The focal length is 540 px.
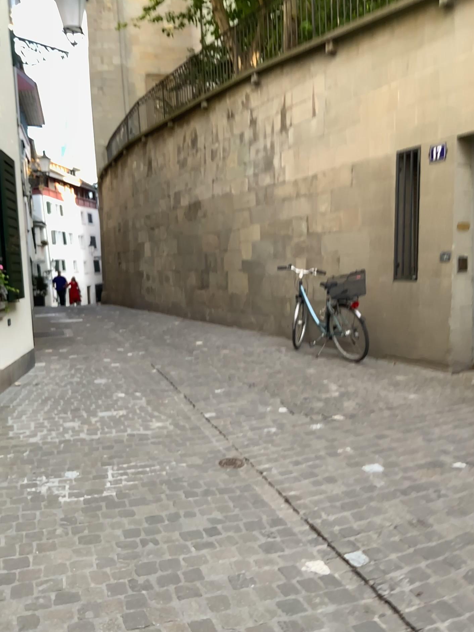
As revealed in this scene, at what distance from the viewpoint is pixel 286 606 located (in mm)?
2154

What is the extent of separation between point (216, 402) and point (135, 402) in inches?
29.0

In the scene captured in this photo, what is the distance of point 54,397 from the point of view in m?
4.97

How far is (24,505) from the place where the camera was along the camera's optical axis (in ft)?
9.54

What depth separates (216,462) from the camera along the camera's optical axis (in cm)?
363

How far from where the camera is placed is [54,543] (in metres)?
2.51

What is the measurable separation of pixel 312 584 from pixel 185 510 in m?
0.87

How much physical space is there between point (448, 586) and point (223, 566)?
93 centimetres

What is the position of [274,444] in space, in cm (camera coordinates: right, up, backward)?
(27, -94, -396)

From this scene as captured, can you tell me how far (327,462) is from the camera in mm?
3557

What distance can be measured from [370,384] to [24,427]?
298 centimetres

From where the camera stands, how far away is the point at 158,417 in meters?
4.60

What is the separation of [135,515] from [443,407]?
2619 millimetres

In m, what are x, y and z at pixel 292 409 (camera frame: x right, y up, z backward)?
(0.47, -0.79, -4.59)

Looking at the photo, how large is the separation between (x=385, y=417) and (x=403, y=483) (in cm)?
104

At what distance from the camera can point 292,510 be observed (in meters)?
2.91

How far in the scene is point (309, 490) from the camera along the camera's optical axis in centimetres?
316

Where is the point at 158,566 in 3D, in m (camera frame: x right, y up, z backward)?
(-0.34, -1.08, -2.35)
